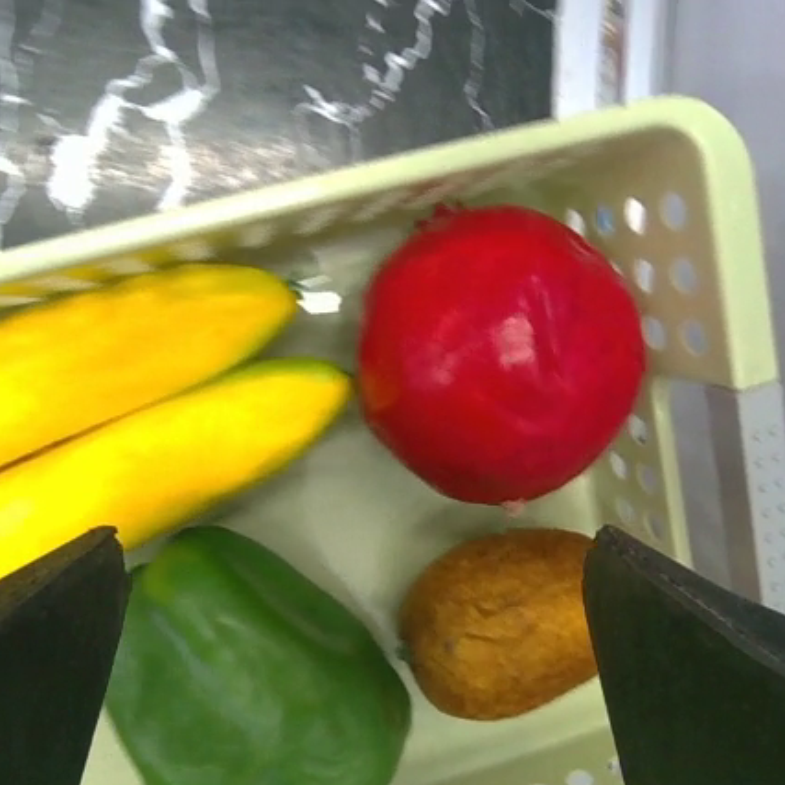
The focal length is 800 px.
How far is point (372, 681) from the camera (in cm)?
20.8
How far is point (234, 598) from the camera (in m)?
0.203
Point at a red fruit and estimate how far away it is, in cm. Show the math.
Location: (500, 352)
Edges: (395, 455), (598, 253)
Apparent size = √((598 − 395)² + (455 − 253)²) = 286 px
True size ≈ 7.0 cm
Depth = focal length × true size ÷ apparent size = 800 × 7.0 ÷ 286 = 19.6 cm
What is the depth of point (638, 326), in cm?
19.5
